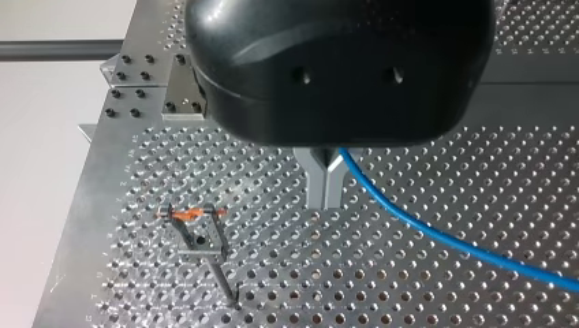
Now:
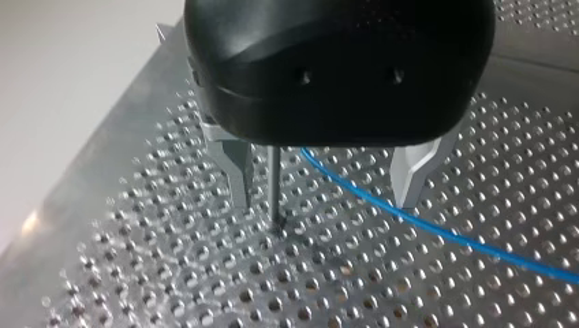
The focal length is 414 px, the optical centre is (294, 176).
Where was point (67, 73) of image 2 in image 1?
[8, 194]
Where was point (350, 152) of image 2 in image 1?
[277, 214]
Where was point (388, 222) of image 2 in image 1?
[320, 270]
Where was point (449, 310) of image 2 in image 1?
out of view
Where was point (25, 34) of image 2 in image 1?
out of view
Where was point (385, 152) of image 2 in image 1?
[306, 206]
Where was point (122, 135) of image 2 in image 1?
[79, 254]
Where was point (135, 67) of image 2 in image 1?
[70, 172]
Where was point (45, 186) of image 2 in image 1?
[26, 314]
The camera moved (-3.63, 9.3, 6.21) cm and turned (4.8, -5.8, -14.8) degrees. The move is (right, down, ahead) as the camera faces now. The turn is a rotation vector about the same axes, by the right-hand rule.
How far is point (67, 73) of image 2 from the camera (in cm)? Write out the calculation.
In image 1: (8, 194)
Lens distortion: small
Corrected for the turn = (8, 194) rotated by (-4.8, 5.8, 14.8) degrees = (66, 162)
Parallax in y = 162 - 73 = 89 px
Pixels from centre = 162 - 176 = -14 px
Depth = (focal length × move down - pixels from centre × move ahead) / parallax = (414 × 9.3 - (-14) × 6.21) / 89 = (3850.2 - (-86.94)) / 89 = 3937.14 / 89 = 44.2 cm
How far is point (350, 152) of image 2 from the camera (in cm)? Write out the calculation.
In image 1: (277, 214)
Lens distortion: small
Corrected for the turn = (277, 214) rotated by (-4.8, 5.8, 14.8) degrees = (305, 249)
Parallax in y = 249 - 152 = 97 px
Pixels from centre = 249 - 176 = 73 px
Depth = (focal length × move down - pixels from centre × move ahead) / parallax = (414 × 9.3 - 73 × 6.21) / 97 = (3850.2 - 453.33) / 97 = 3396.87 / 97 = 35.0 cm
